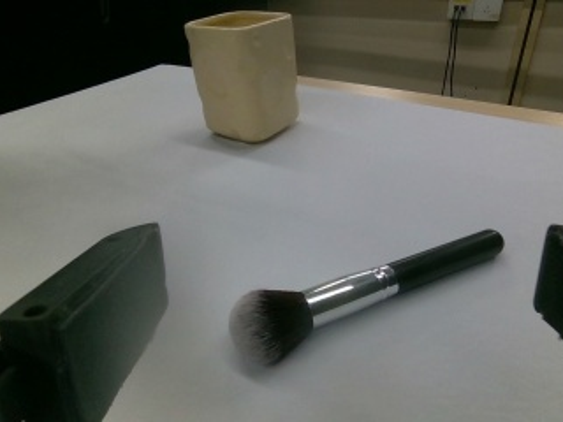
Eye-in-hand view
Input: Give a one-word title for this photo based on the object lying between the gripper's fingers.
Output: Brush
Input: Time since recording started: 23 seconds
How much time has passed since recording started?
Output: 23 seconds
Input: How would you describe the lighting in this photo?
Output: Dim indoor lighting with soft shadows
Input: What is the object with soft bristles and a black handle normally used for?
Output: It is normally used for applying or blending face makeup such as powder.
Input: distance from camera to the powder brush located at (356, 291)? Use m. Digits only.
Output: 0.193
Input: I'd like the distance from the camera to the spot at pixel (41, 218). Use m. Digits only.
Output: 0.309
